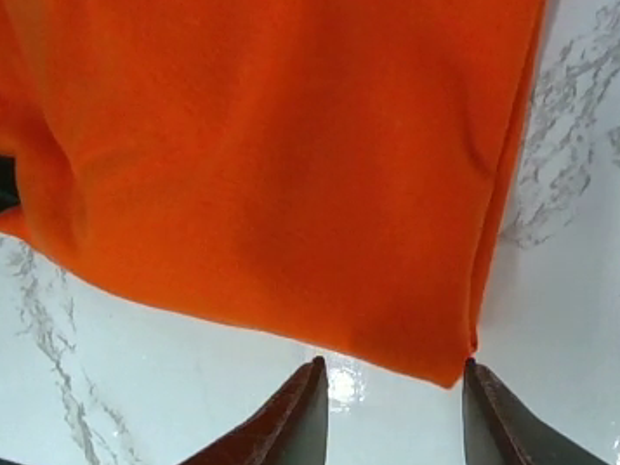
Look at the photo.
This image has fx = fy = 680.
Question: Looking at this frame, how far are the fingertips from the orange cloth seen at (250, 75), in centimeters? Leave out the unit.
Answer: 8

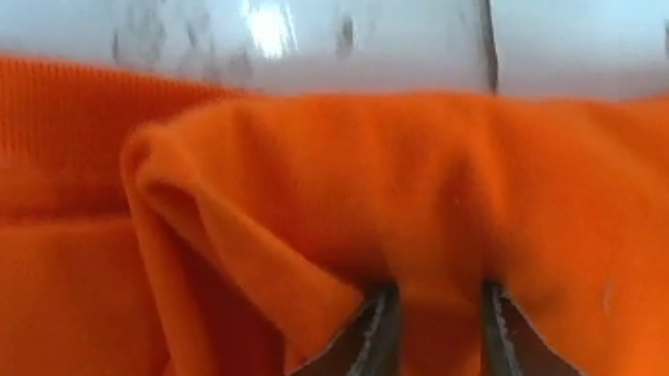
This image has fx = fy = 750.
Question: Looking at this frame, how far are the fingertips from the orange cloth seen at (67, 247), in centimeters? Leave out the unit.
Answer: 7

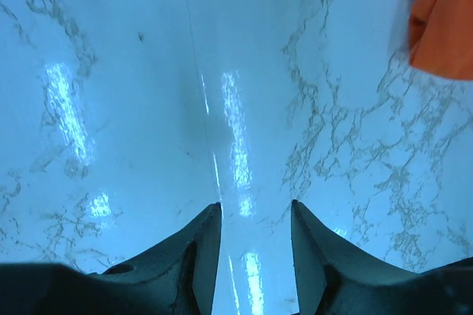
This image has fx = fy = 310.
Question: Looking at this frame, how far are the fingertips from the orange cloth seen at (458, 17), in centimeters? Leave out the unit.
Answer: 17

